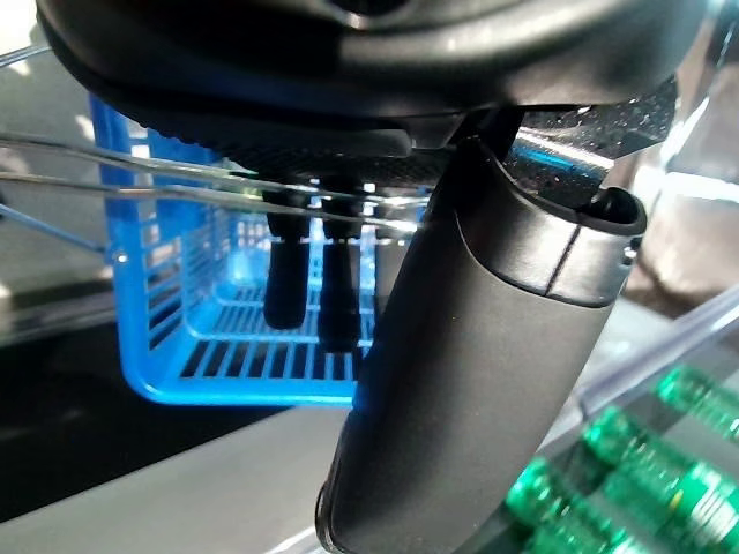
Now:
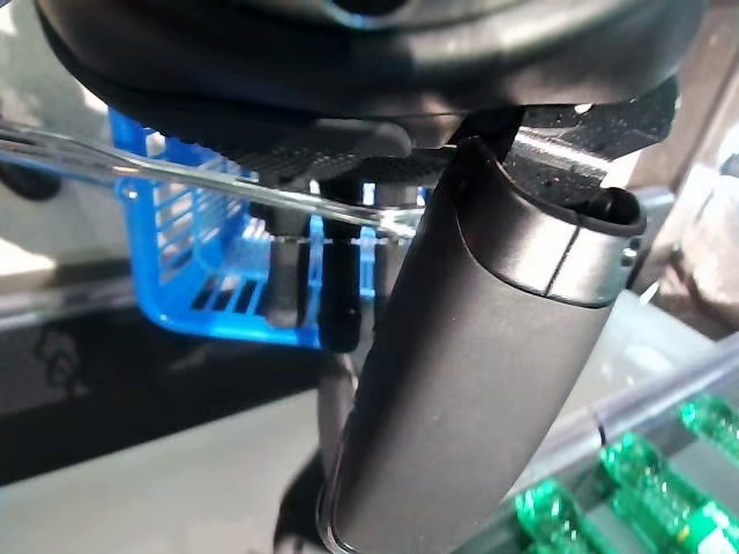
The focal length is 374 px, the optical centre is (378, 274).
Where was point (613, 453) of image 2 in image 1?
[596, 428]
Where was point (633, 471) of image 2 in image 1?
[618, 444]
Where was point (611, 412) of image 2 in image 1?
[588, 387]
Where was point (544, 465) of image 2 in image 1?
hidden
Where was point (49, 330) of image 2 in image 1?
[2, 359]
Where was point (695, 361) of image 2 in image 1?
[663, 336]
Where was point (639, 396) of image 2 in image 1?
[613, 371]
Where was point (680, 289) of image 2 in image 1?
[645, 280]
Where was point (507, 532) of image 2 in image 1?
[500, 523]
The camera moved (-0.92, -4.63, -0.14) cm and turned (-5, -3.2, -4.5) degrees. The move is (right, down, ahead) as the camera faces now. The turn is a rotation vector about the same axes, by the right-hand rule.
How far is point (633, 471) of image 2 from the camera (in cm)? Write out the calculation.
Same point in image 1: (618, 444)
Lens distortion: small
With the camera's turn undone = (618, 444) rotated by (5, 3.2, 4.5) degrees = (626, 430)
Disparity in y = 430 − 471 = -41 px
Pixels from centre = 430 − 274 = 156 px
Depth = (focal length × move down − pixels from centre × move ahead) / disparity = (374 × (-4.63) − 156 × (-0.14)) / (-41) = (-1731.62 − (-21.84)) / (-41) = -1709.78 / (-41) = 41.7 cm
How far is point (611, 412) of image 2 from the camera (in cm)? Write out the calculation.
Same point in image 1: (588, 387)
Lens distortion: small
With the camera's turn undone = (588, 387) rotated by (5, 3.2, 4.5) degrees = (602, 372)
Disparity in y = 372 − 412 = -40 px
Pixels from centre = 372 − 274 = 98 px
Depth = (focal length × move down − pixels from centre × move ahead) / disparity = (374 × (-4.63) − 98 × (-0.14)) / (-40) = (-1731.62 − (-13.72)) / (-40) = -1717.9 / (-40) = 42.9 cm
